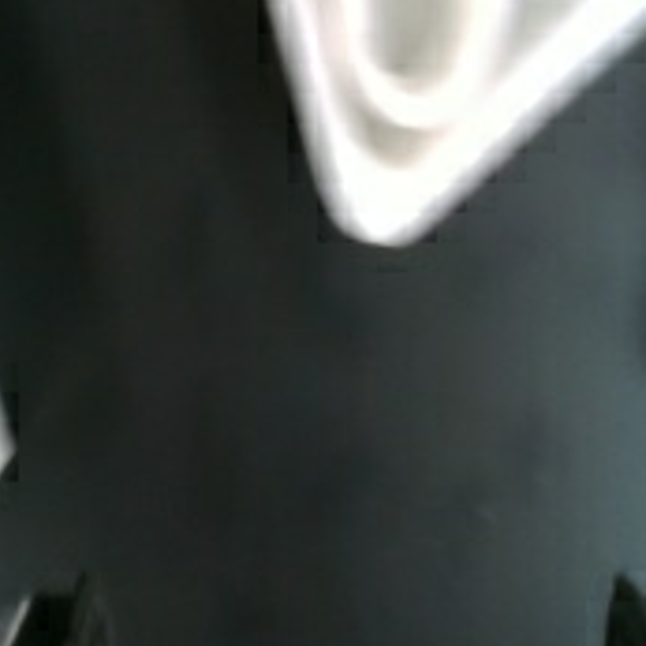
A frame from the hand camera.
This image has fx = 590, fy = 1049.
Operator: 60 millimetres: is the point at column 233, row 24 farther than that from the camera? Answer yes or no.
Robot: Yes
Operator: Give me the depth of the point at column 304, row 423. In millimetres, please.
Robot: Roughly 159 millimetres
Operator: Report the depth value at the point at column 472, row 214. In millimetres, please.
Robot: Roughly 154 millimetres
